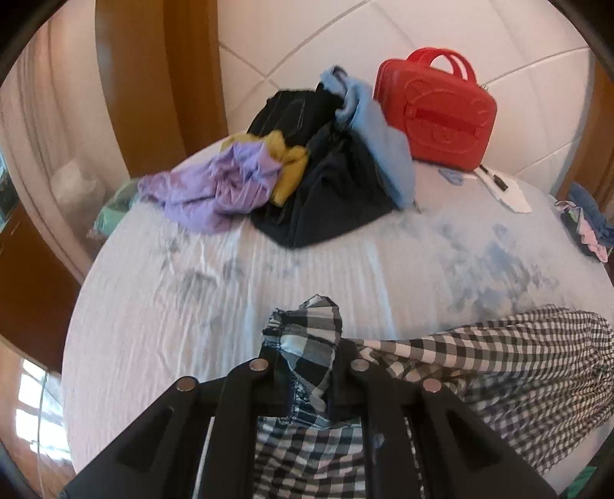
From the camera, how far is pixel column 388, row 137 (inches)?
~12.1 in
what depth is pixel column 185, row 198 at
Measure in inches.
~12.7 in
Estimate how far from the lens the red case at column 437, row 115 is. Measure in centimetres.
~37.3 cm
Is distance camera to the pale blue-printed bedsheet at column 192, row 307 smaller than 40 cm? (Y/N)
Y
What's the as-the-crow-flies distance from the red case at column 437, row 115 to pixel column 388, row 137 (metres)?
~0.205 m
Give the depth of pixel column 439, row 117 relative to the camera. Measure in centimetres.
~37.5 cm
